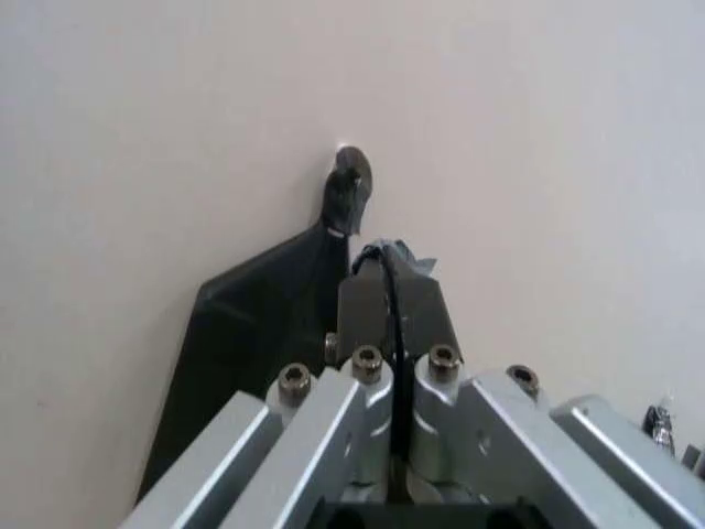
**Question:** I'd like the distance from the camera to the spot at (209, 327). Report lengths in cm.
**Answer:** 41.4

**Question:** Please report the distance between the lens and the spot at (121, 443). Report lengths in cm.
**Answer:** 44.4

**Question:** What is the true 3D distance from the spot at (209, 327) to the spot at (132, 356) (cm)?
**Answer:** 10.2

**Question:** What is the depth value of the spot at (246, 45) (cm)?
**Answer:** 40.0

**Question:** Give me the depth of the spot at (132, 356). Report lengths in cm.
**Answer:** 42.5

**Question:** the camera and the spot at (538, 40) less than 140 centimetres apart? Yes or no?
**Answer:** yes

